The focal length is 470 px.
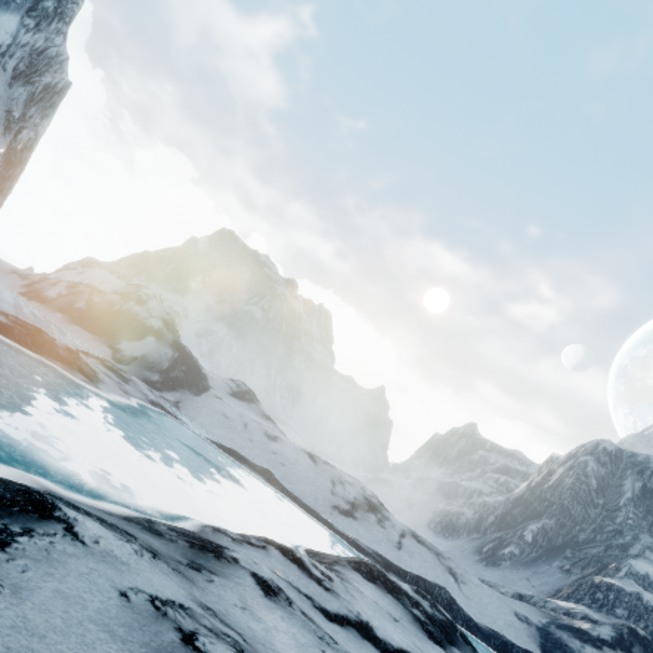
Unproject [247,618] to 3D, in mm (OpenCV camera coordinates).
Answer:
(-973, 3376, 5697)

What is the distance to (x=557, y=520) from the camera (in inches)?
2118

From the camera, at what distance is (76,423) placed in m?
12.3

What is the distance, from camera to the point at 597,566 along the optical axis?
45591mm

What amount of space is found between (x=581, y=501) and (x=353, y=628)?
52247 mm

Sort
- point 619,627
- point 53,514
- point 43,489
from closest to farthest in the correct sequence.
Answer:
point 53,514 → point 43,489 → point 619,627

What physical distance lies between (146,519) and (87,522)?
387cm

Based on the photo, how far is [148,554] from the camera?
518cm

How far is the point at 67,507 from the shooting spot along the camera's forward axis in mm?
4904

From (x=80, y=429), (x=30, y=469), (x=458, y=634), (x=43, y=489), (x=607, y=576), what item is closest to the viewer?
(x=43, y=489)

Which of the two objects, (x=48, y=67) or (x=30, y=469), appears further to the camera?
(x=48, y=67)

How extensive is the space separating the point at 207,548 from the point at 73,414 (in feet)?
25.0

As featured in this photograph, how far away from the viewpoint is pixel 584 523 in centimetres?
5277

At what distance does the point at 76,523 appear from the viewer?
458cm

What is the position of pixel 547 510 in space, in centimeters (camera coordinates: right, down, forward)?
(2289, 1930, 5546)

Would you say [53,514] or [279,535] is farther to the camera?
[279,535]

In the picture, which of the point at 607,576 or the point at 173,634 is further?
the point at 607,576

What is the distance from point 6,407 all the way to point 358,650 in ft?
28.4

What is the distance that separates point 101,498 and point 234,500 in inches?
371

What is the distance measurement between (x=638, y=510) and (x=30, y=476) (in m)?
59.9

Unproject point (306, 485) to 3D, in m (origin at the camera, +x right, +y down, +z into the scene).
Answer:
(-1.56, 10.09, 31.29)

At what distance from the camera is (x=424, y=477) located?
2732 inches

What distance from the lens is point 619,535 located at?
50478 millimetres
